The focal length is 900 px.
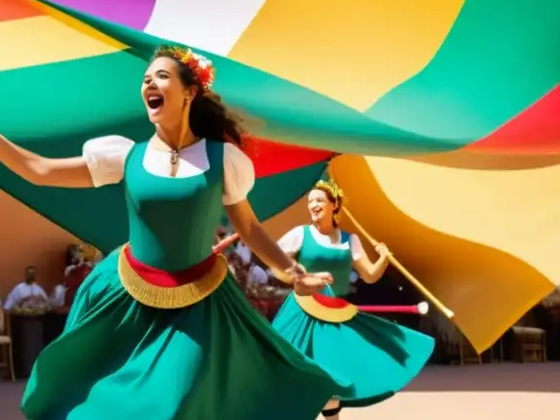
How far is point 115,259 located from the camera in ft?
8.22

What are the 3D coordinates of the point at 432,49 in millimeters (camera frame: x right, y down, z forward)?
(696, -734, 4125)

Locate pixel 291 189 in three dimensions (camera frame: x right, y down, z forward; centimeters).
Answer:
(7, -12, 536)

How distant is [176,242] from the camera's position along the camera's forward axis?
7.77ft

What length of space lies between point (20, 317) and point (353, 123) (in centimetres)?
540

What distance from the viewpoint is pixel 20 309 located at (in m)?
7.98

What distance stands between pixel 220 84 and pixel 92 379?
4.54ft

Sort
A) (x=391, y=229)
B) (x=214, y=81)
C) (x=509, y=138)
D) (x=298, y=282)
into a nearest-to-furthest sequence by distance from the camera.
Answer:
(x=298, y=282)
(x=214, y=81)
(x=509, y=138)
(x=391, y=229)

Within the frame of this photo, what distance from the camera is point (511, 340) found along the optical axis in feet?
32.4

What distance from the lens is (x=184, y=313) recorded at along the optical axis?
236 centimetres

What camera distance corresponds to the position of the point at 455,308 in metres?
4.36

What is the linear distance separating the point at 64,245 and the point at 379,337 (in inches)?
242

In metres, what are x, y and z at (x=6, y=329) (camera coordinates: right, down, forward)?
(-2.41, 1.05, 7.86)

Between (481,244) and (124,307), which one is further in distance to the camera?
(481,244)

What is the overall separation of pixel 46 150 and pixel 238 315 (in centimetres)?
142

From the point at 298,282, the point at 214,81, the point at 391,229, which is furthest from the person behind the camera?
the point at 391,229

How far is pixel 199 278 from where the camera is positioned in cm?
240

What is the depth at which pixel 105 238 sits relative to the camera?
4086 mm

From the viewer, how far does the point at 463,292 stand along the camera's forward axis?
14.2 feet

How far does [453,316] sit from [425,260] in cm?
54

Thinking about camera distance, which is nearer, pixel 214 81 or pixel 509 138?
pixel 214 81

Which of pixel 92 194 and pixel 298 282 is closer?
pixel 298 282

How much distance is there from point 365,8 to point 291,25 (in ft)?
1.16
